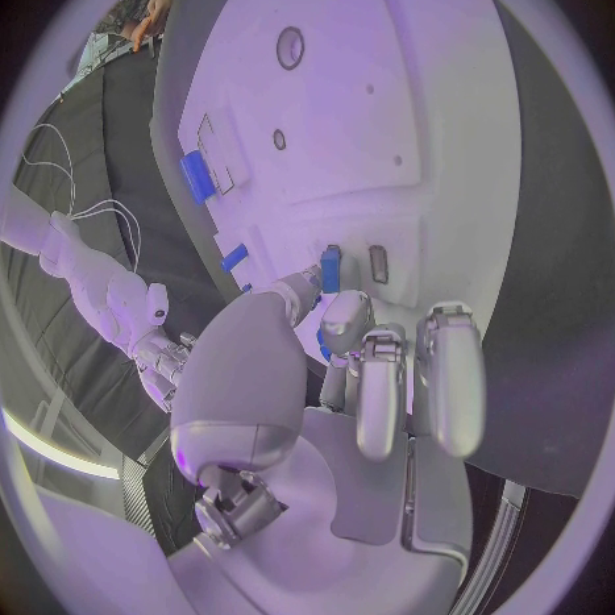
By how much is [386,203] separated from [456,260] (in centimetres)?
4.9

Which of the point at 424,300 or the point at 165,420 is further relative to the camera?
the point at 165,420

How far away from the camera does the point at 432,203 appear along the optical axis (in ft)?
0.24

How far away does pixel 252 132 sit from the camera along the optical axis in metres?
0.12

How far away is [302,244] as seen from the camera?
15.9 cm

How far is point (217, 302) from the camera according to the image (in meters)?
1.07

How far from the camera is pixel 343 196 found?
10.8 centimetres

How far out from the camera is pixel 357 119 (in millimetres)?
70

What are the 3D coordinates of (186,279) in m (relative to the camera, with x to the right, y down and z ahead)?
(-0.727, -0.133, 0.933)

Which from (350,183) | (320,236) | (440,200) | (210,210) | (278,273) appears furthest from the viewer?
(210,210)

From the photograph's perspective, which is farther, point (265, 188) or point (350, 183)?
point (265, 188)

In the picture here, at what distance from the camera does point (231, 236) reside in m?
0.26

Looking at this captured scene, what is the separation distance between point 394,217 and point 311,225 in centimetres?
6.8

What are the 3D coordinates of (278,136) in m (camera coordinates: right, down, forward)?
(-0.022, -0.099, 0.107)

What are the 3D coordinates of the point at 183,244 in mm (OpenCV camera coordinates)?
(-729, -297, 888)

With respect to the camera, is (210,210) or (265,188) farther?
(210,210)

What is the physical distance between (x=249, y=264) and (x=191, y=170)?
0.458 ft

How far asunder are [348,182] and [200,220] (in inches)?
15.76

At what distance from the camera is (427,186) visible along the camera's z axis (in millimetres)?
71

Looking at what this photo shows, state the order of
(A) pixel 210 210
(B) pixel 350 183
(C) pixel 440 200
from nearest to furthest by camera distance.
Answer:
1. (C) pixel 440 200
2. (B) pixel 350 183
3. (A) pixel 210 210

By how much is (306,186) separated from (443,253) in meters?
0.10

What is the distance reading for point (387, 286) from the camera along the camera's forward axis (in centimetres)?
12.1

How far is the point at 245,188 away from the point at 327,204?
0.11m
